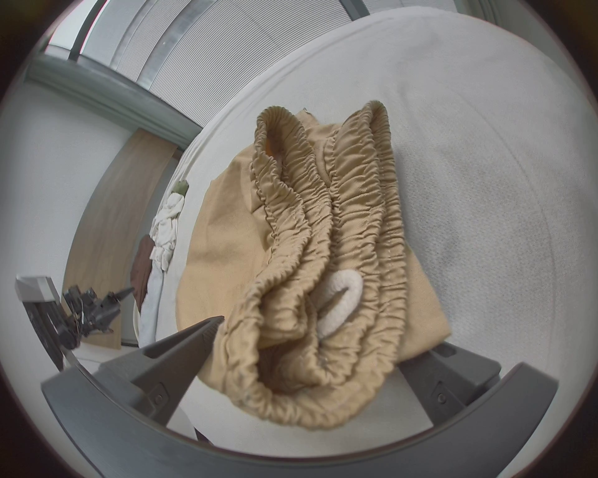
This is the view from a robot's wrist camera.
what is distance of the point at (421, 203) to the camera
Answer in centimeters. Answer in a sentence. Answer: Relative to the camera, the point at (421, 203) sits at a depth of 7.6 cm.
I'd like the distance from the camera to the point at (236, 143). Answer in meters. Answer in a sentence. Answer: The estimated depth of the point at (236, 143) from the camera is 0.297 m.
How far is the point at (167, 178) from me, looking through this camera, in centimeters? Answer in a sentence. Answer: The point at (167, 178) lies at roughly 100.8 cm from the camera.
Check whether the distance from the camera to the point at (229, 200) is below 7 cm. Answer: No.
